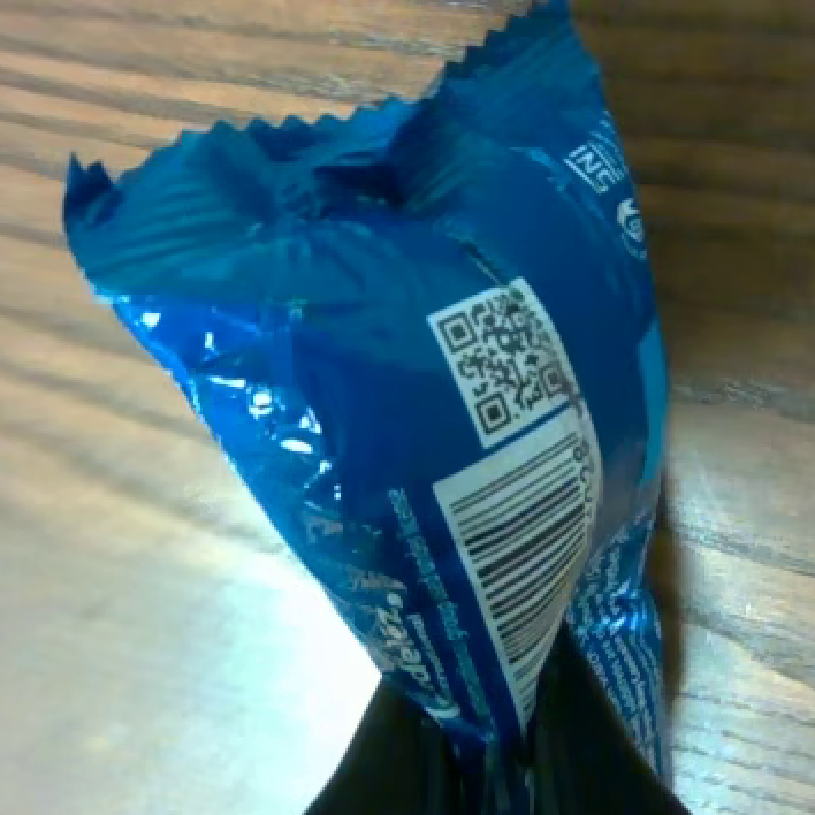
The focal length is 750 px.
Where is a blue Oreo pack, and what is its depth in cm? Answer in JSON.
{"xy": [371, 272], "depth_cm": 6.2}
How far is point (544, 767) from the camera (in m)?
0.063
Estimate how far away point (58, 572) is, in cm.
16.5
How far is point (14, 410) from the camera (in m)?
0.153
